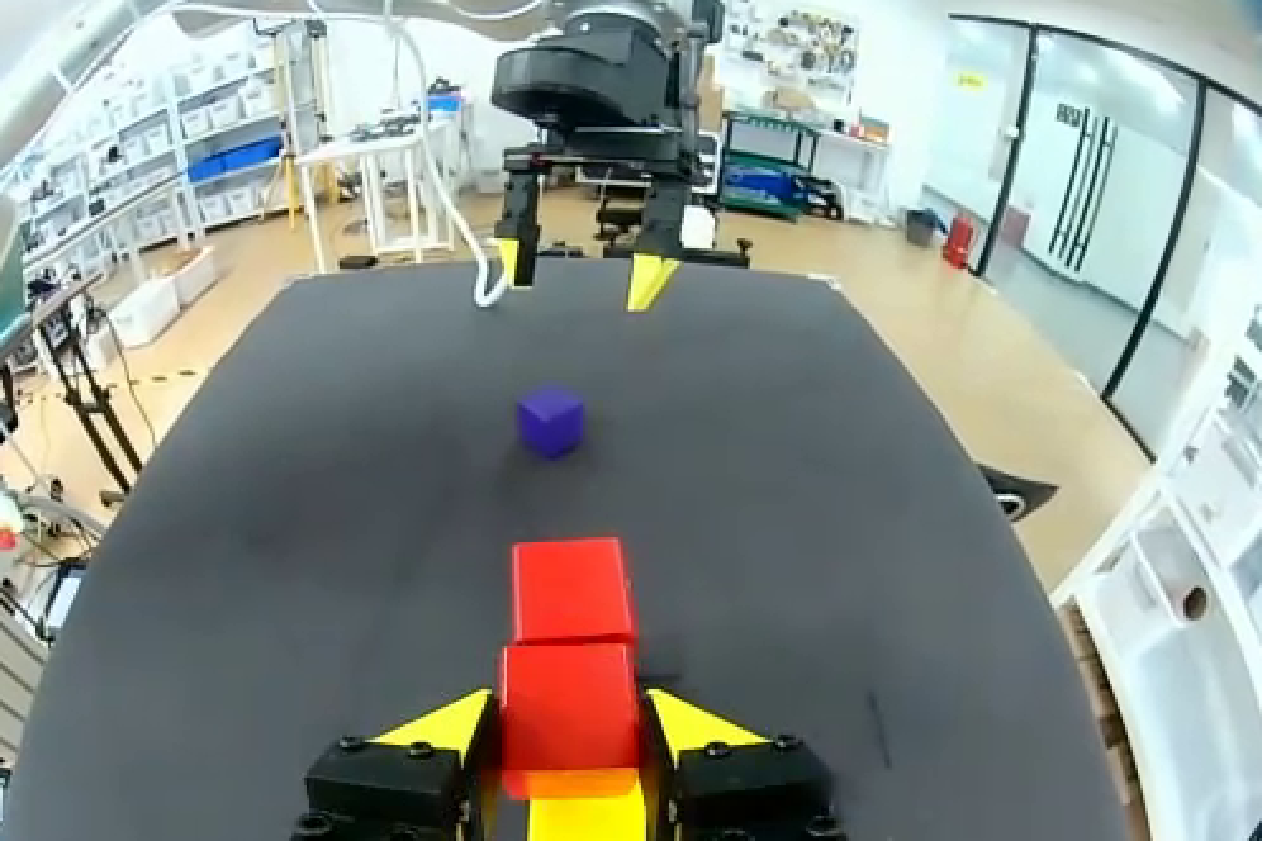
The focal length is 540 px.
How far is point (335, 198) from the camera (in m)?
3.353
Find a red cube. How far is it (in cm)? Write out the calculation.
Pixel: (568, 586)
Edges: (513, 594), (629, 594)
Apparent size = 629 - 513 = 116 px
True size: about 2.9 cm
Distance = focal length * true size / apparent size = 540 * 2.9 / 116 = 13.5 cm
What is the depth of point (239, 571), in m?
0.267
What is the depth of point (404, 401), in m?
0.380
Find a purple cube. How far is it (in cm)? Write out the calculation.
Pixel: (548, 414)
Edges: (549, 388), (549, 457)
Apparent size = 457 - 388 = 69 px
True size: about 4.4 cm
Distance = focal length * true size / apparent size = 540 * 4.4 / 69 = 34.4 cm
